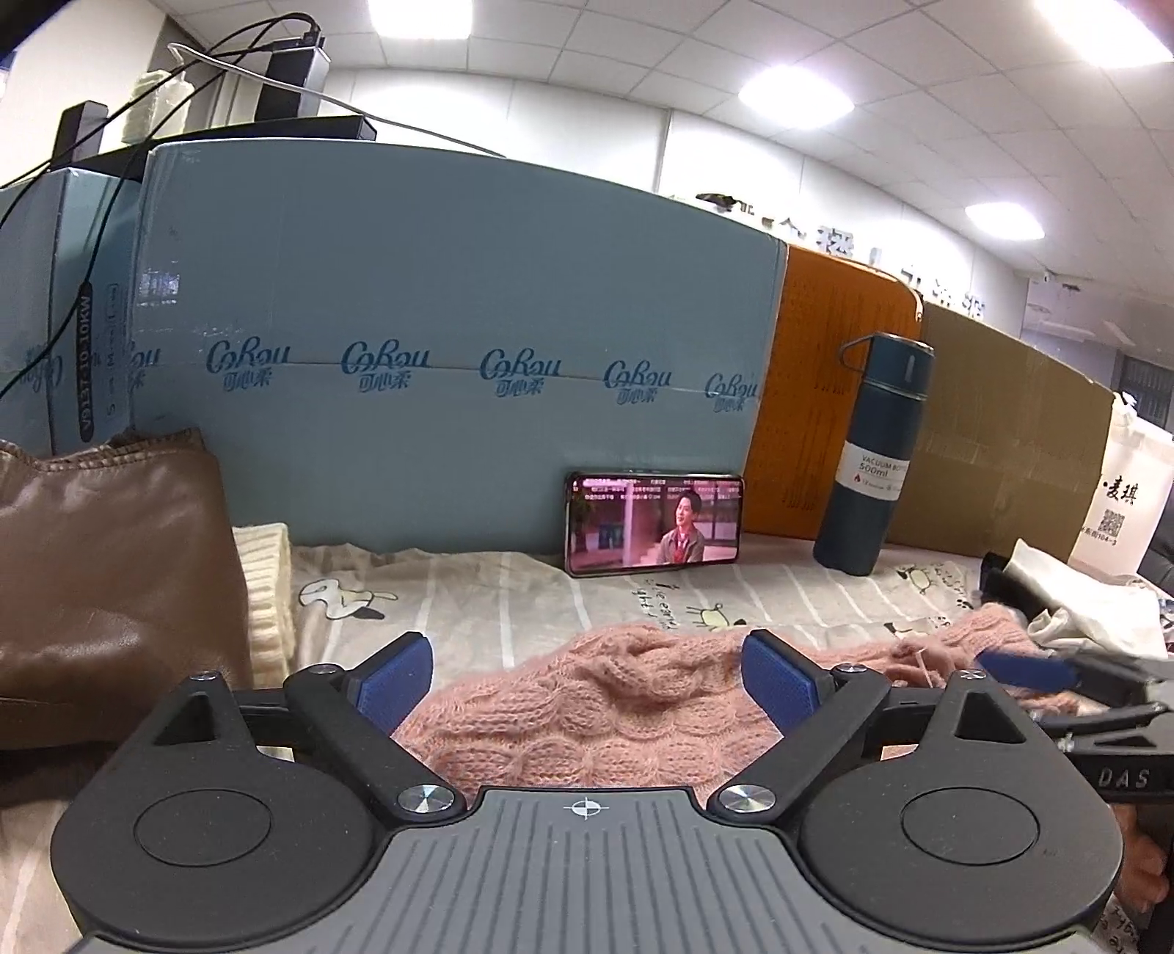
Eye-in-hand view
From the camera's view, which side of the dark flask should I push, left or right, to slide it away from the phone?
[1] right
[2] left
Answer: 2
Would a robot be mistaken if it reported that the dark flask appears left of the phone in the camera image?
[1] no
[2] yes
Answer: 2
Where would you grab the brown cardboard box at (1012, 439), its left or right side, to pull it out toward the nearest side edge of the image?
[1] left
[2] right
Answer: 2
